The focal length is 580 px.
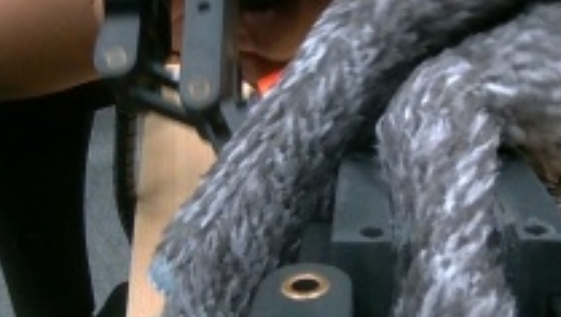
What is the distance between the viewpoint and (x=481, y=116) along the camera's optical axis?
0.08 m

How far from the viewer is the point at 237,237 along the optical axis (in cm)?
9.4

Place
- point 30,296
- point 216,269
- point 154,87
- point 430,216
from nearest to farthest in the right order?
point 430,216, point 216,269, point 154,87, point 30,296

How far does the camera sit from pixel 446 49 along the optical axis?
3.47 inches

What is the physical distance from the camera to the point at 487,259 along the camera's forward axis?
0.232 feet

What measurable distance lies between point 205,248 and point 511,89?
0.05 m

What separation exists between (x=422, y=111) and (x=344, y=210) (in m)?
0.02

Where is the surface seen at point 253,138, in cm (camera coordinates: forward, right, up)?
(9.4, -0.4, 0.3)

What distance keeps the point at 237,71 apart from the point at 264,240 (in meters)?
0.07

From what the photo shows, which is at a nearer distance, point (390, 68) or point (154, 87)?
point (390, 68)

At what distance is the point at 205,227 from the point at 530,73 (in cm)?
5.6

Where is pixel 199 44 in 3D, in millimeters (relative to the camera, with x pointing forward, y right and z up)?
(142, -18, 27)

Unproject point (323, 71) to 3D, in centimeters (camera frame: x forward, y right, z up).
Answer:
(8.9, 0.7, 1.3)

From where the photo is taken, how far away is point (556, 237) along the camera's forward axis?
69 mm

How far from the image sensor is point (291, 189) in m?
0.09

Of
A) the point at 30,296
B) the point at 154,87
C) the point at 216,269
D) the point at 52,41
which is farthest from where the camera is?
the point at 30,296

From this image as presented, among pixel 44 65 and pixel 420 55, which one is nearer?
pixel 420 55

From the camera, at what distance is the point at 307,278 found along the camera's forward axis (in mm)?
71

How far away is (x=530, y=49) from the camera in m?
0.08

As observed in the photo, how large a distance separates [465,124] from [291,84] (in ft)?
0.09

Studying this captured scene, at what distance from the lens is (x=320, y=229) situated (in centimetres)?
9.0

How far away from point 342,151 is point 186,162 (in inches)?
11.46

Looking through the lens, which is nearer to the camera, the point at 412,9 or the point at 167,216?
the point at 412,9
